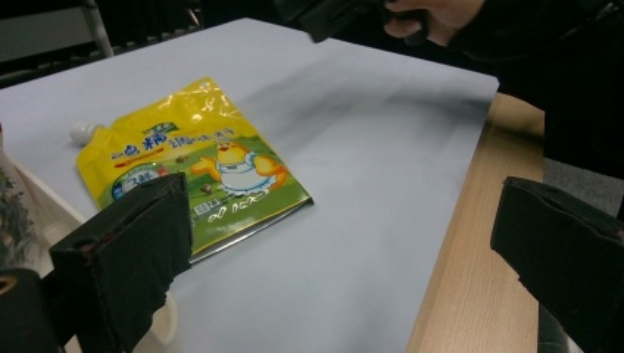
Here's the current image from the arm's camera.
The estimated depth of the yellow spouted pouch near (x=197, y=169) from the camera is 0.246 m.
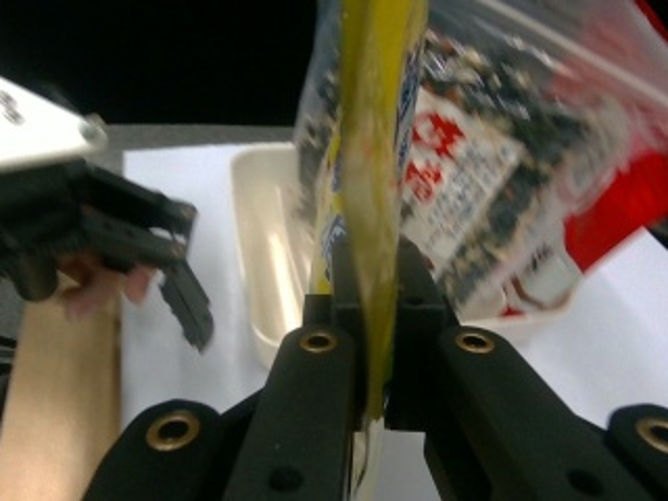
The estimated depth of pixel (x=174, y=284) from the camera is 0.210 m.
